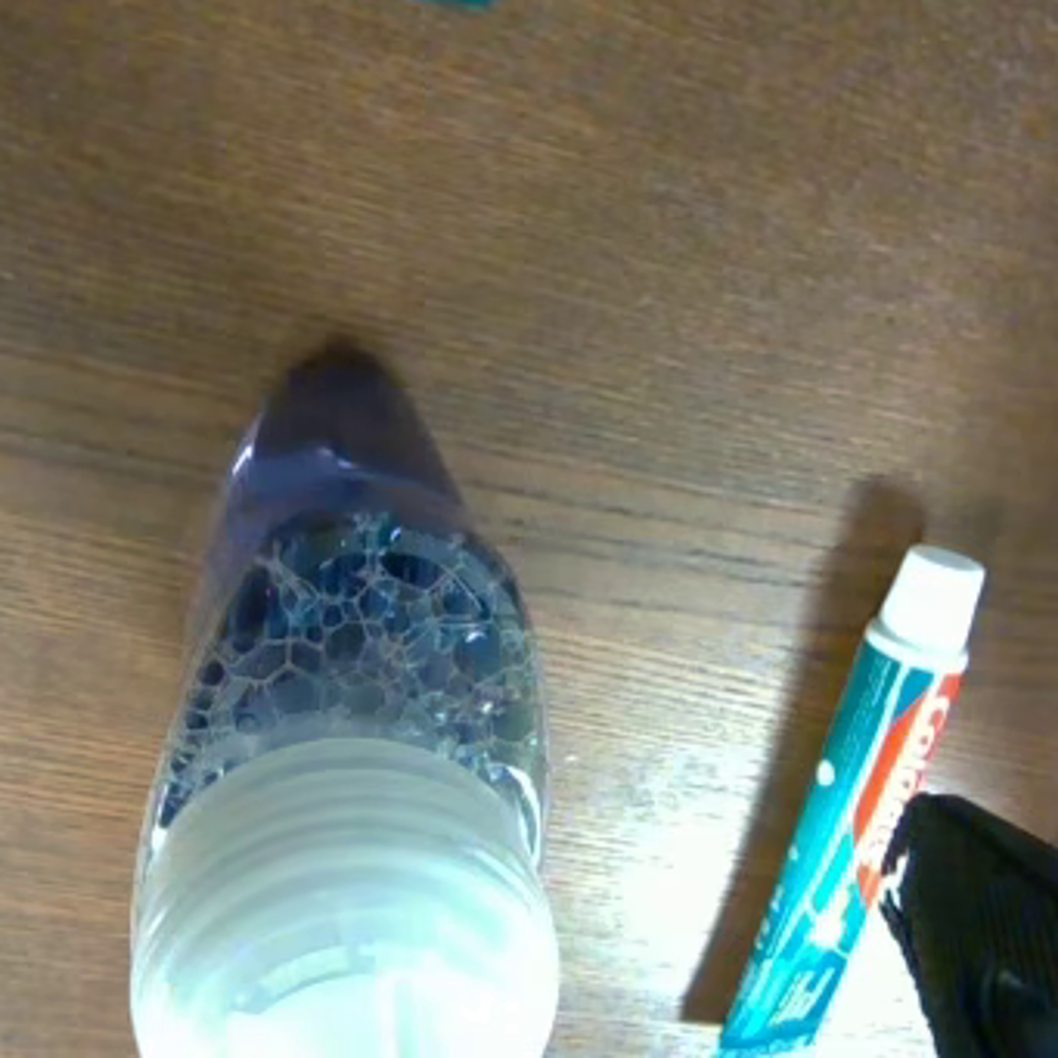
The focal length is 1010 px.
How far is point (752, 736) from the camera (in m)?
0.24
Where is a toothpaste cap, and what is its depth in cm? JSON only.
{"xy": [938, 581], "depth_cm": 21.6}
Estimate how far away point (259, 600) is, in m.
0.11
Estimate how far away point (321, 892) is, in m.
0.09
